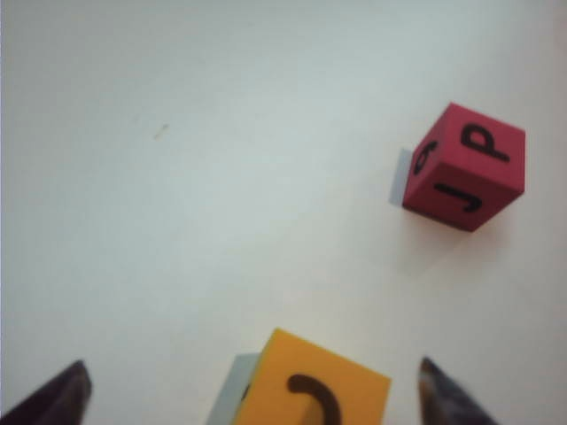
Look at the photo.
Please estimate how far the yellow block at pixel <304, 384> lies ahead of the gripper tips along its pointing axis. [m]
0.036 m

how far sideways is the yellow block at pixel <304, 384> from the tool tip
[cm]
right 1.4 cm

